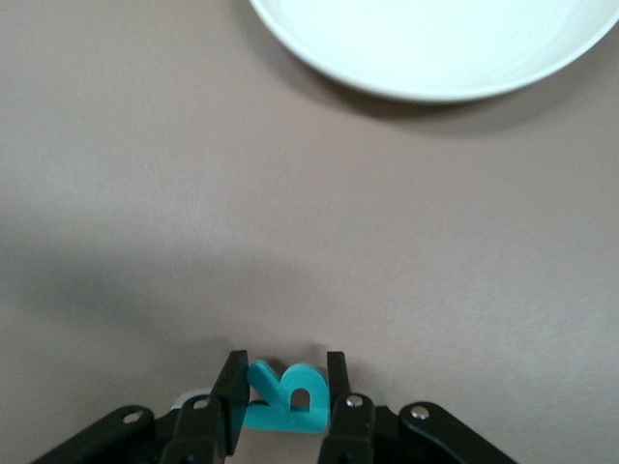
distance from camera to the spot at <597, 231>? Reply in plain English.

From the look of it, the spot at <597, 231> is 17.8 cm from the camera.

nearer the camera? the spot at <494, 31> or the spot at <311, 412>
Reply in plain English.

In this photo, of the spot at <494, 31> and the spot at <311, 412>, the one closer to the camera is the spot at <311, 412>.

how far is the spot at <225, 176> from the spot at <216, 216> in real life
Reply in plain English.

A string stretched from the spot at <216, 216> to the spot at <225, 176> would measure 2.1 cm.

